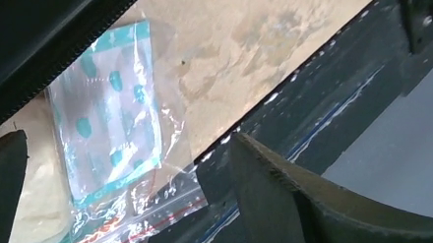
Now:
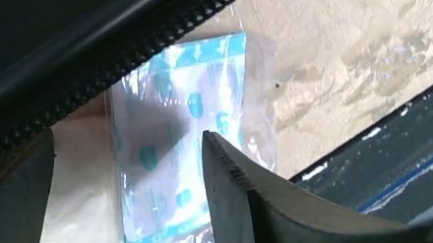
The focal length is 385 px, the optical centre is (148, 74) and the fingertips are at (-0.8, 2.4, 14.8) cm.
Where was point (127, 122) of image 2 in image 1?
[63, 99]
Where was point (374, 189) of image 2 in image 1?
[286, 147]
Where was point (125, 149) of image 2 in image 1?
[64, 121]
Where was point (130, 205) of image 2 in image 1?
[73, 168]
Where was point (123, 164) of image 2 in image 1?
[63, 135]
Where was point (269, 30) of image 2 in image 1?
[167, 17]
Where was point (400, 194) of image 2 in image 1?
[306, 149]
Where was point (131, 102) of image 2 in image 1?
[64, 83]
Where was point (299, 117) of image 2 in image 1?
[207, 89]
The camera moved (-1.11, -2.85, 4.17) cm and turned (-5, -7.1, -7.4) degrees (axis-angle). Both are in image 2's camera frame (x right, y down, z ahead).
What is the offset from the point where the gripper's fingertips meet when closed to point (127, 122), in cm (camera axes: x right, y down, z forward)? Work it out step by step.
In image 1: (63, 99)
Lens distortion: small
Without the rotation = (63, 99) rotated by (5, 7.1, 7.4) degrees = (112, 57)
Disparity in y = 57 - 122 = -65 px
Pixels from centre = 57 - 74 = -17 px
Depth = (focal length × move down - pixels from centre × move ahead) / disparity = (385 × (-2.85) - (-17) × 4.17) / (-65) = (-1097.25 - (-70.89)) / (-65) = -1026.36 / (-65) = 15.8 cm
Right of the camera = (x - centre x) × depth / focal length = (127 - 148) × 15.8 / 385 = -0.9 cm
Down from the camera = (y - centre y) × depth / focal length = (122 - 74) × 15.8 / 385 = 2.0 cm
Offset = (right, down, depth) - fingertips = (-0.9, 2.0, 15.8) - (-0.8, 2.4, 14.8) = (-0.1, -0.4, 1.0) cm
Between the fingers? maybe
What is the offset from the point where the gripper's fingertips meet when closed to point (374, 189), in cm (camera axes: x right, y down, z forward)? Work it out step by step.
In image 1: (286, 147)
Lens distortion: small
Without the rotation = (286, 147) rotated by (5, 7.1, 7.4) degrees = (331, 136)
Disparity in y = 136 - 189 = -53 px
Pixels from centre = 136 - 74 = 62 px
Depth = (focal length × move down - pixels from centre × move ahead) / disparity = (385 × (-2.85) - 62 × 4.17) / (-53) = (-1097.25 - 258.54) / (-53) = -1355.79 / (-53) = 25.6 cm
Right of the camera ≈ 15.2 cm
Down from the camera ≈ 7.8 cm
Offset = (right, down, depth) - fingertips = (15.2, 7.8, 25.6) - (-0.8, 2.4, 14.8) = (16.0, 5.4, 10.8) cm
Between the fingers? no
